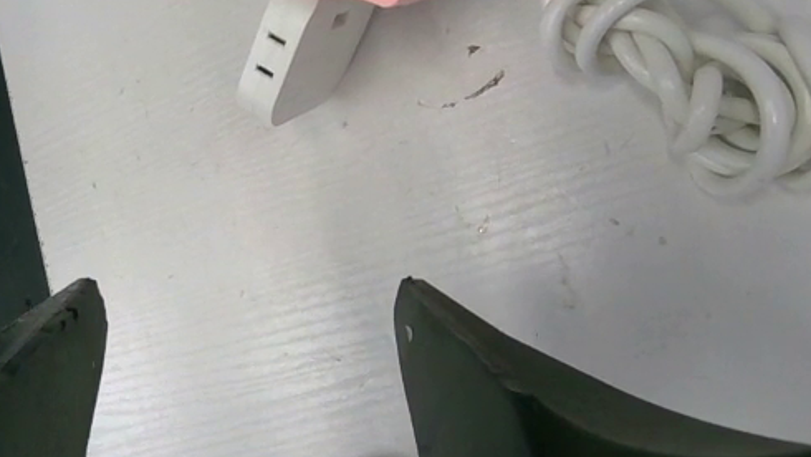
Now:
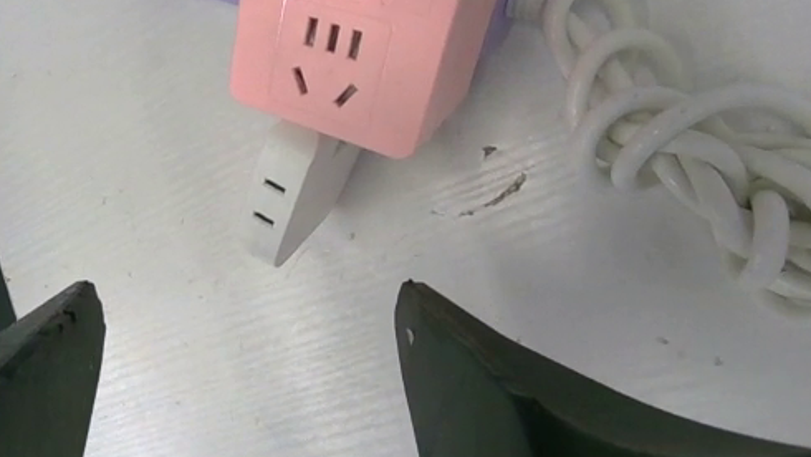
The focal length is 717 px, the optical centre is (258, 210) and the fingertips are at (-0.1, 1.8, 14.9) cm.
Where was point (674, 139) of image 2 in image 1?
[628, 15]
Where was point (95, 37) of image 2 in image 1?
out of view
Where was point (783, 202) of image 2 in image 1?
[720, 75]
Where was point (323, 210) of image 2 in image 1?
[321, 92]
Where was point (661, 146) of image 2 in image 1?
[616, 21]
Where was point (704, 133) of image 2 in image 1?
[655, 12]
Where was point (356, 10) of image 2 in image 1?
out of view
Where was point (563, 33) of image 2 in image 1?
out of view
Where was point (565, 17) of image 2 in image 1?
out of view
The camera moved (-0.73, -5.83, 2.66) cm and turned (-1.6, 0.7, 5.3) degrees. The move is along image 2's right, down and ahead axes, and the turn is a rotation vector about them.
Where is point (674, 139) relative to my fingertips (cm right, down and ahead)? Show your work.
Same point in image 1: (628, 15)
Lens distortion: small
Without the rotation = (628, 15) rotated by (1.6, -0.7, -5.3) degrees = (600, -39)
Disparity in y = -39 - 139 = -178 px
Pixels from centre = -39 - 210 = -249 px
Depth = (focal length * move down - pixels from centre * move ahead) / disparity = (717 * (-5.83) - (-249) * 2.66) / (-178) = (-4180.11 - (-662.34)) / (-178) = -3517.77 / (-178) = 19.8 cm
Right of the camera = (x - centre x) * depth / focal length = (674 - 258) * 19.8 / 717 = 11.5 cm
Down from the camera = (y - centre y) * depth / focal length = (139 - 210) * 19.8 / 717 = -2.0 cm
Offset = (right, down, depth) - fingertips = (11.5, -2.0, 19.8) - (-0.1, 1.8, 14.9) = (11.6, -3.8, 4.9) cm
If I closed now, would that point be between the fingertips? no
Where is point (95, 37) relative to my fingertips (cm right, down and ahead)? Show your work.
Same point in image 1: out of view, so can't triangulate
Depth by eye: about 32.7 cm
Right of the camera = (x - centre x) * depth / focal length = (95 - 258) * 32.7 / 717 = -7.4 cm
Down from the camera = (y - centre y) * depth / focal length = (37 - 210) * 32.7 / 717 = -7.9 cm
Offset = (right, down, depth) - fingertips = (-7.4, -7.9, 32.7) - (-0.1, 1.8, 14.9) = (-7.3, -9.7, 17.8) cm
If I closed now, would that point be between the fingertips? no
